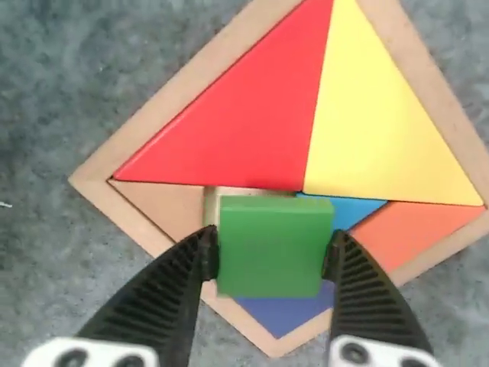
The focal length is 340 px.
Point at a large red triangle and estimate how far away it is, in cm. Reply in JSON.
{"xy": [236, 114], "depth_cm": 11.4}
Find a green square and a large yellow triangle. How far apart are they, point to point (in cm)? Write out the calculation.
Green square: pixel (270, 245), depth ≈ 11.7 cm
Large yellow triangle: pixel (374, 129), depth ≈ 11.7 cm
Offset across the image ≈ 5.3 cm
Depth offset = 11.7 - 11.7 = 0.0 cm
Straight-line distance = sqrt(offset across the image^2 + depth offset^2) = sqrt(5.3^2 + 0.0^2) = 5.3 cm
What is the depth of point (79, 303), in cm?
15.7
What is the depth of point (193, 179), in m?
0.123
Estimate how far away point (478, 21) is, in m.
0.114
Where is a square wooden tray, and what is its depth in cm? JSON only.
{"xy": [153, 108], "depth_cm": 11.5}
